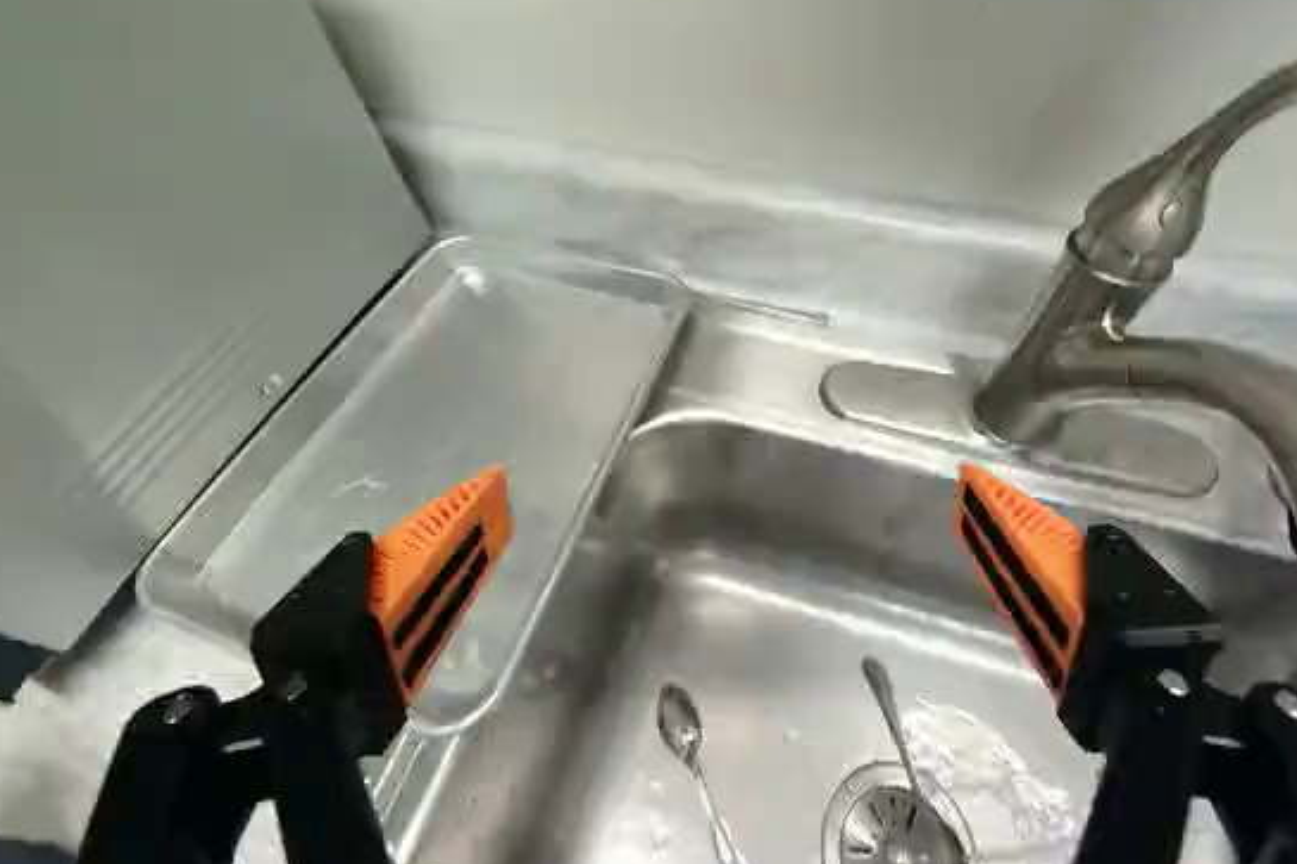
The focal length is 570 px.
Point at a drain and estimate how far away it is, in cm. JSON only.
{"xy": [888, 848], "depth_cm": 43.0}
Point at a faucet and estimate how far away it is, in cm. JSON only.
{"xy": [1074, 360], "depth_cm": 29.3}
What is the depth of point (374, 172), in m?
0.417
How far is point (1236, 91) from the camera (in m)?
0.304
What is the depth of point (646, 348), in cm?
44.4
